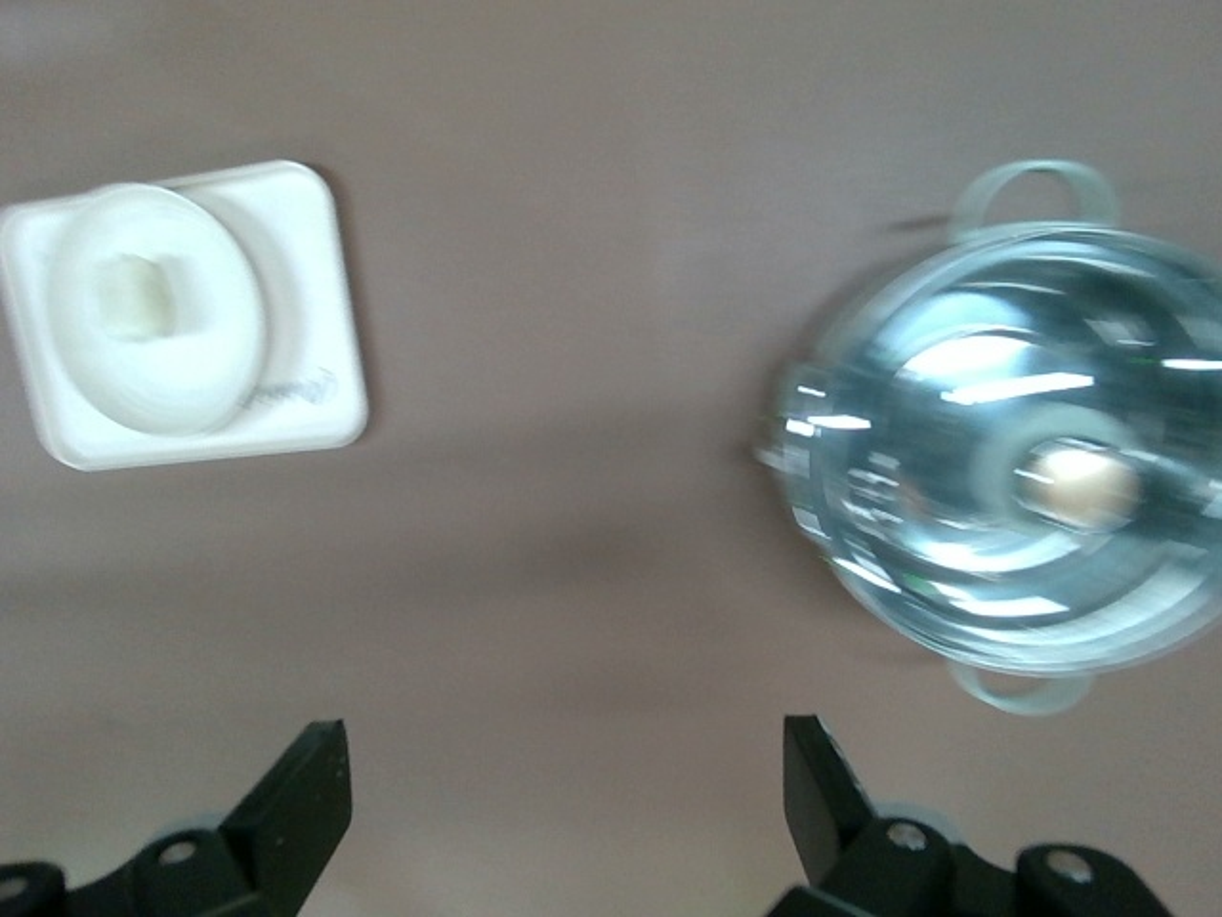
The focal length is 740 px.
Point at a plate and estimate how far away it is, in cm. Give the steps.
Location: (201, 373)
Edge pixels: (161, 185), (200, 459)
Apparent span = √((200 - 161)² + (459 - 185)²) = 277 px
Real span ≈ 22.2 cm
Depth = focal length × real span / apparent span = 740 × 22.2 / 277 = 59.3 cm
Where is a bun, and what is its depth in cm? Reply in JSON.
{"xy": [138, 297], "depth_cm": 60.0}
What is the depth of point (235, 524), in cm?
63.4
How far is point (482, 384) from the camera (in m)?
0.57
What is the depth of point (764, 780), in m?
0.59
